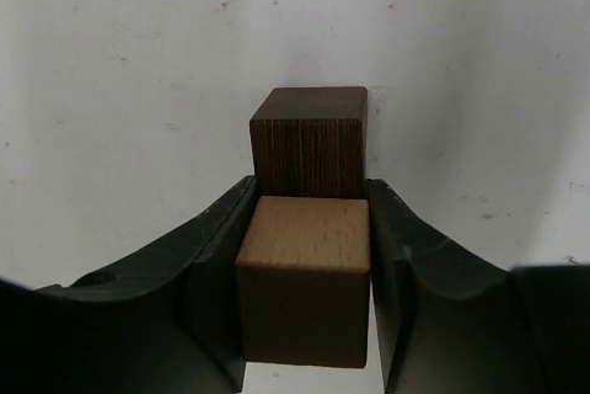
Camera distance of the pale tan cube (inches)?
4.1
Camera distance of the dark brown block (inches)?
4.8
